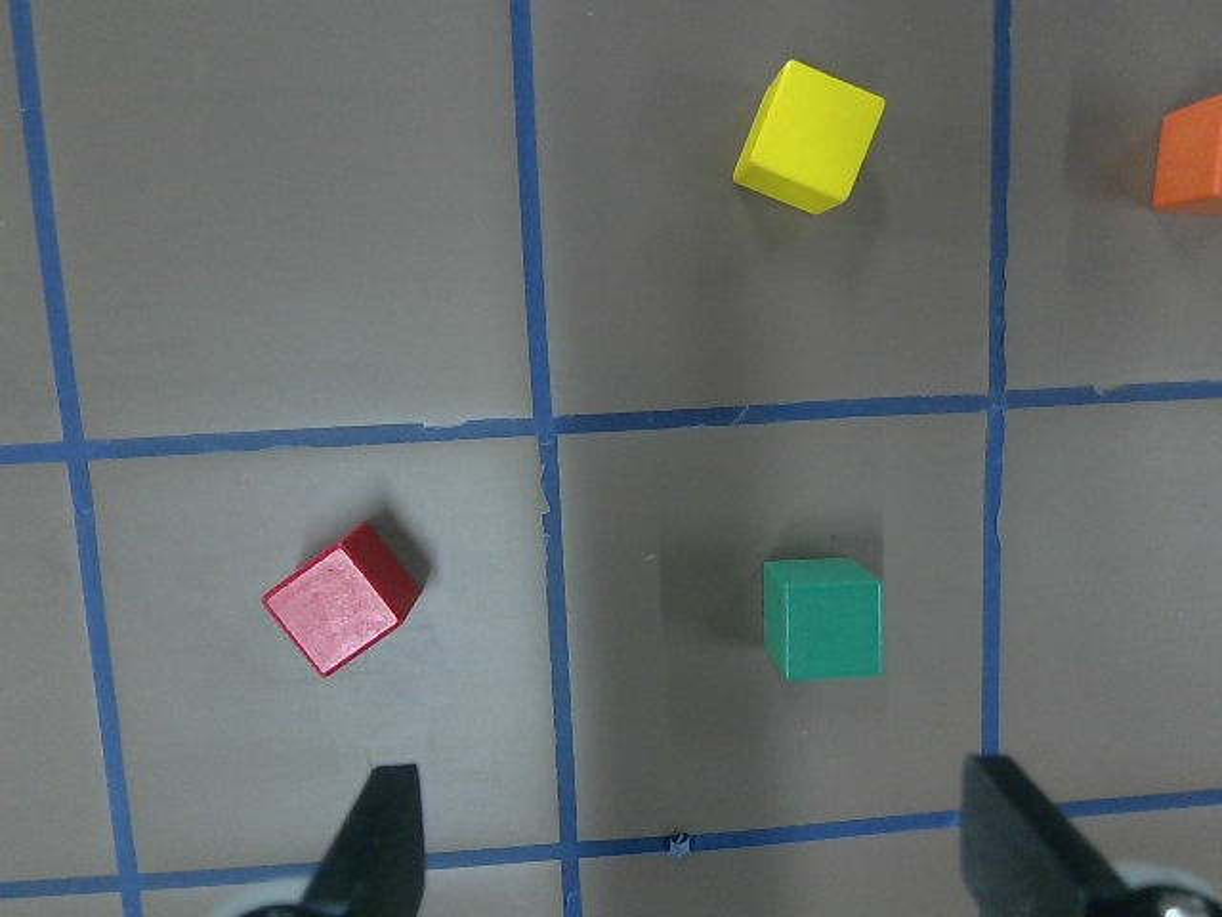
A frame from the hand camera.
What would you say the width of the red block near 354,593 is? A rough figure will do. 64 mm.
From the green block near 821,602, how far is the yellow block near 816,123? A rough figure will do. 226 mm.
Tell me how far into the scene the green block near 821,602 sits, measured from the camera. A rough figure will do. 433 mm.
What's the depth to the red block near 354,593? A rough figure will do. 417 mm.
